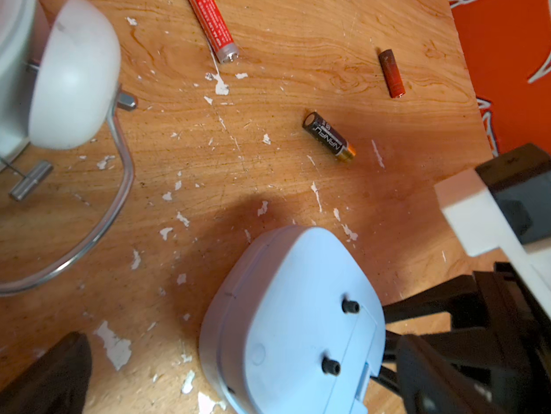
<question>What's the depth of the alarm at pixel (288, 337) in this frame? (Unit: meters) Reply in plain English.</question>
<answer>The alarm at pixel (288, 337) sits about 0.14 m away.</answer>
<question>Which object has the greater depth, the brown battery at pixel (391, 73) or pixel (260, 22)? Reply in plain English.</question>
<answer>I'd go with the brown battery at pixel (391, 73).</answer>
<question>Taking pixel (105, 327) as the closer one, how much farther is the red battery at pixel (210, 18)? (Unit: meters) Reply in plain English.</question>
<answer>The red battery at pixel (210, 18) is farther by 0.05 m.</answer>
<question>Figure out whether pixel (185, 235) or pixel (445, 25) is nearer the camera. Reply in plain English.</question>
<answer>That's pixel (185, 235).</answer>
<question>Please report the distance between the lens and pixel (210, 335). (Unit: meters) Reply in plain English.</question>
<answer>The depth is 0.14 m.</answer>
